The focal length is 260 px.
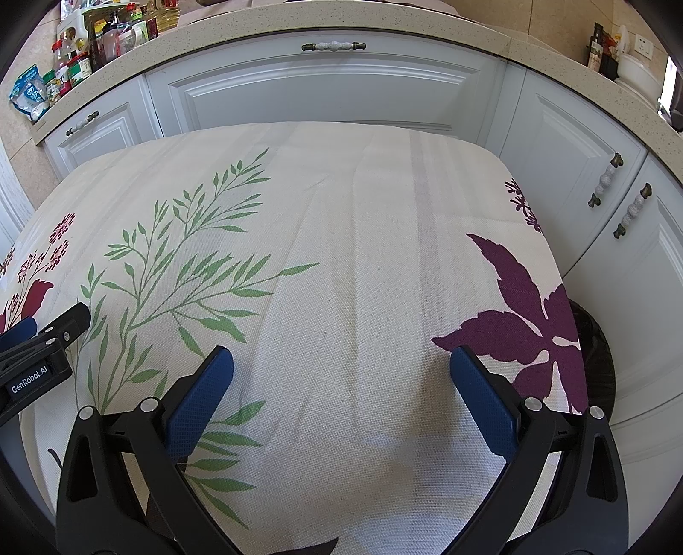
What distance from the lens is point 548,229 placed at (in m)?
0.432

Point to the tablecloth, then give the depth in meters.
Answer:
(363, 214), 0.164 meters

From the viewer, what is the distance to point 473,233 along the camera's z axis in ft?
0.514

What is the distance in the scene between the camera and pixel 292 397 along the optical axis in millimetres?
100

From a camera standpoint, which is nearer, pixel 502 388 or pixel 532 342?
pixel 502 388

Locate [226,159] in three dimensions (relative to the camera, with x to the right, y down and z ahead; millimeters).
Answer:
(-111, -110, 216)

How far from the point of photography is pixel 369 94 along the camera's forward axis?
0.453 metres

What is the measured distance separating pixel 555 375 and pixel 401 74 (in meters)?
0.564

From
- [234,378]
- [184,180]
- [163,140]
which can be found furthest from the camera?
[163,140]

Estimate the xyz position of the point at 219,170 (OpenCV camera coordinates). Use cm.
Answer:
(-11.0, -9.3, 20.4)

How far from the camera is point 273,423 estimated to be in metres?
0.093

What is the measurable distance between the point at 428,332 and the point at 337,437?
6.2 centimetres

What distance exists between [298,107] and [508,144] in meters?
0.499

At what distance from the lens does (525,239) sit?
15.6cm

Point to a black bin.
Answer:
(598,363)

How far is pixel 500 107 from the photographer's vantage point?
470 mm

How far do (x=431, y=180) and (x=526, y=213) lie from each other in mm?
86

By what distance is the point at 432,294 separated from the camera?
0.130 m
